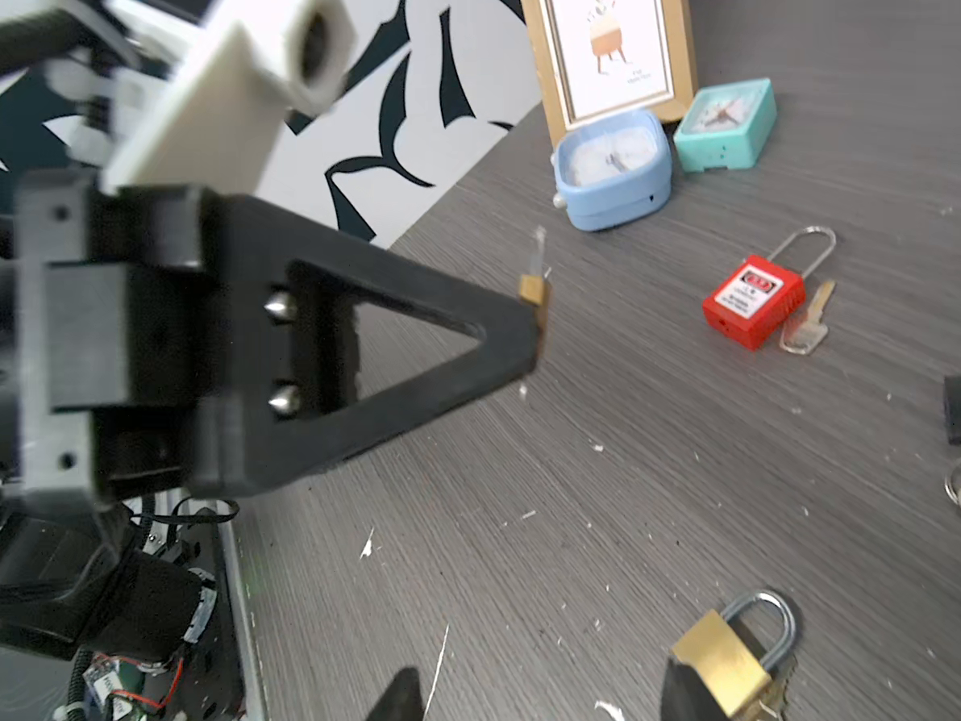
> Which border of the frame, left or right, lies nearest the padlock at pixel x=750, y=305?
right
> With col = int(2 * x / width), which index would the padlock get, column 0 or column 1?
column 1
